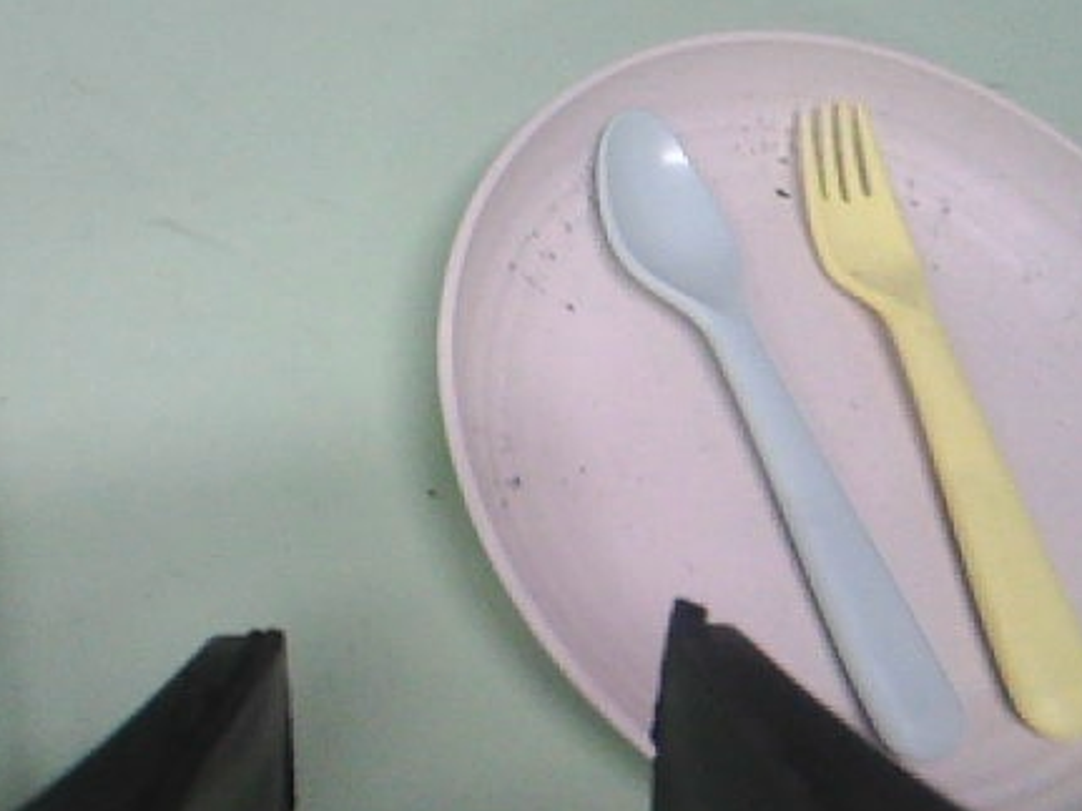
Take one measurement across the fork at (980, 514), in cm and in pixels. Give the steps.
Physical size ~ 15.8 cm
Endpoints: (812, 112), (1074, 737)
Apparent size = sqrt((1074 - 812)**2 + (737 - 112)**2) = 678 px
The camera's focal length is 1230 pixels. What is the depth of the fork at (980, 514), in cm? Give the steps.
Depth = focal length * physical size / apparent size = 1230 * 15.8 / 678 = 28.7 cm
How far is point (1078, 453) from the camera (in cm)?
30.0
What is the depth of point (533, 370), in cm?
26.9
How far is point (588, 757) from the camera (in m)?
0.242
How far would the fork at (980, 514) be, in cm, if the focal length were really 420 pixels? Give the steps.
Depth = focal length * physical size / apparent size = 420 * 15.8 / 678 = 9.8 cm
